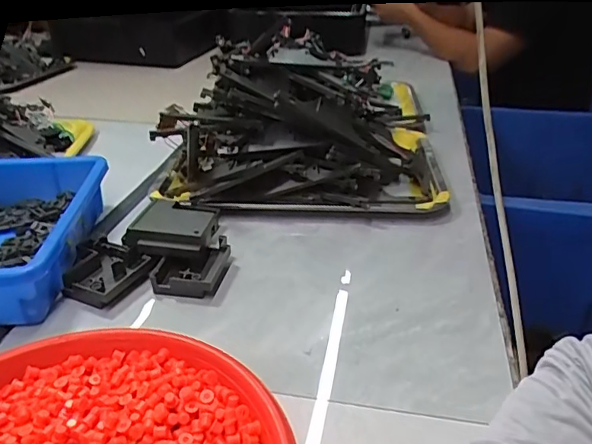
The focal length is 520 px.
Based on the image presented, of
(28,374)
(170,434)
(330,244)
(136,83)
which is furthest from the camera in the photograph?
(136,83)

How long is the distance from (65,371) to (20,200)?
31.7cm

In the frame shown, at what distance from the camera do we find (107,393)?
0.349 meters

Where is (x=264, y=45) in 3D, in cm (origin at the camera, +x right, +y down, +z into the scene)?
(-3.7, -20.9, 62.0)

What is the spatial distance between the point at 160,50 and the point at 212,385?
1.015 metres

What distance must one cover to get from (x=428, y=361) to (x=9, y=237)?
17.34 inches

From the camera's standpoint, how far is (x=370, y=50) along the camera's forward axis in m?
1.359

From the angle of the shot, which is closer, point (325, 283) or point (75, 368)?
point (75, 368)

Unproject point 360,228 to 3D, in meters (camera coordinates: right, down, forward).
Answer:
(0.071, 0.007, 0.574)

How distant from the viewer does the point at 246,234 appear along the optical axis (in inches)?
22.46

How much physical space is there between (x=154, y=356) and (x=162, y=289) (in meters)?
0.107

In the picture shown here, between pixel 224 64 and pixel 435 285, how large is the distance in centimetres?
33.2

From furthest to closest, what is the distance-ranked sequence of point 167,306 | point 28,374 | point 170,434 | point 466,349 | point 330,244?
point 330,244 > point 167,306 > point 466,349 > point 28,374 > point 170,434

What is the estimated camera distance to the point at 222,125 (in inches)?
24.42

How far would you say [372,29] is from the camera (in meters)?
1.599

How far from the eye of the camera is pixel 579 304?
0.823 metres

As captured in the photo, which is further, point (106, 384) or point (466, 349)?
point (466, 349)

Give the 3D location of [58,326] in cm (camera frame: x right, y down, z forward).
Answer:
(-20.4, 9.0, 45.0)

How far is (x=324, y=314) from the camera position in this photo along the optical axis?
0.441m

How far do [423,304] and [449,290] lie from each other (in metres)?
0.036

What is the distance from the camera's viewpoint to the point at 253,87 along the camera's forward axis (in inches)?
22.83

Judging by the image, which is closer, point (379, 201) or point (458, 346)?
point (458, 346)

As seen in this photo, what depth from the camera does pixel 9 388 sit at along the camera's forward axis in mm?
354
